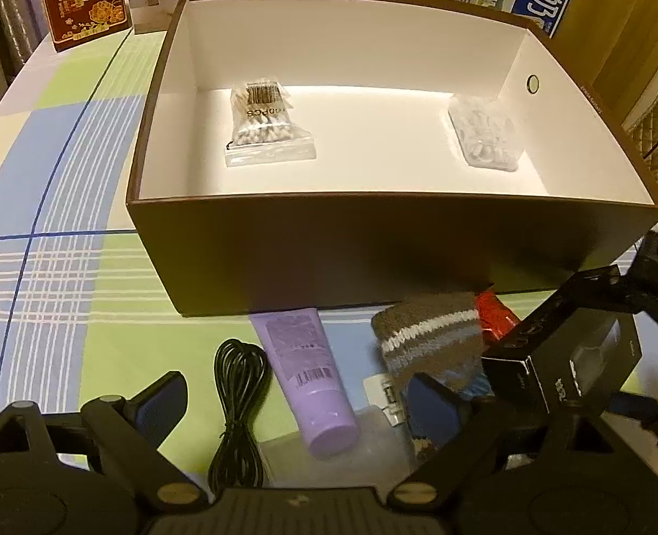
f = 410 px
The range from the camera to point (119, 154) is 31.6 cm.
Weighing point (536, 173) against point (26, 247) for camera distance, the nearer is point (26, 247).
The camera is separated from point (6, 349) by 21.8 cm.
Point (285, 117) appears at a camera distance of 32.7 cm.
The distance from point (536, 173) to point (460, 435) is 36.9 cm.
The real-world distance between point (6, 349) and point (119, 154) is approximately 19.4 cm.
